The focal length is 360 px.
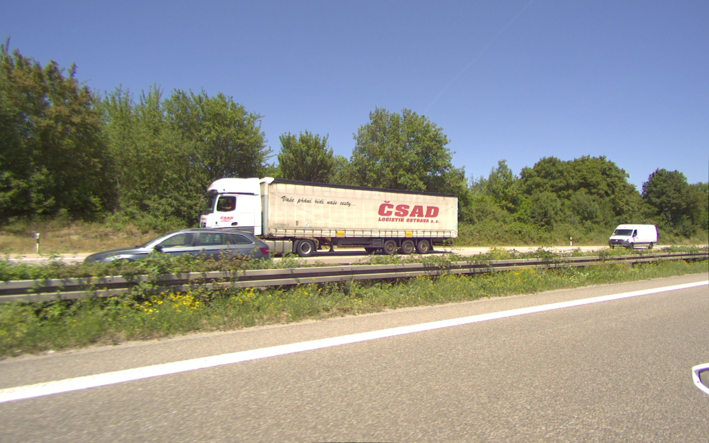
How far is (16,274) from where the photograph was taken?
16.3 ft

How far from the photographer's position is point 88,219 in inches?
944

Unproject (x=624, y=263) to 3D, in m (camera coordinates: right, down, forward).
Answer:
(9.98, 1.39, 13.58)

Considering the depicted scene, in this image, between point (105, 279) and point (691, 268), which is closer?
point (105, 279)

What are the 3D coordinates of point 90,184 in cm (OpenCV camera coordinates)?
(-1815, -261, 2472)

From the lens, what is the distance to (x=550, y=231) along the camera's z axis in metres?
48.7

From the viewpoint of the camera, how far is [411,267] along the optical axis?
28.3 ft

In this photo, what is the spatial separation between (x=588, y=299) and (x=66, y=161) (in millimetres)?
29538

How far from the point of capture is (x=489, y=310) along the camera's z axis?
662cm

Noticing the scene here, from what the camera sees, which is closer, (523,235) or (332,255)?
(332,255)

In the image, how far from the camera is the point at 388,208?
892 inches

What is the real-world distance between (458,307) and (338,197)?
48.0ft

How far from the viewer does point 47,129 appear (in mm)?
22969

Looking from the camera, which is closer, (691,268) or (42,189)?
(691,268)

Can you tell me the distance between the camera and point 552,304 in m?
7.36

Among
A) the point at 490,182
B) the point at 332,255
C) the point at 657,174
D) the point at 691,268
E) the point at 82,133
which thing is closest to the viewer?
the point at 332,255

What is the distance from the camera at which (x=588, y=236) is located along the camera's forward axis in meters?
53.2

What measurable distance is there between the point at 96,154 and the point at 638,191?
88.7 m

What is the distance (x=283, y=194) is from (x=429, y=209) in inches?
404

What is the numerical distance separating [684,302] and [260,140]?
2817cm

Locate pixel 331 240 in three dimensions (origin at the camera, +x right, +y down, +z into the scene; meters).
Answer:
(-0.88, 0.51, 12.20)

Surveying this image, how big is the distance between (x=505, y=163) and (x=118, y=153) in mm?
49976

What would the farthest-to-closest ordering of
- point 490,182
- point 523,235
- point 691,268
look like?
point 490,182
point 523,235
point 691,268
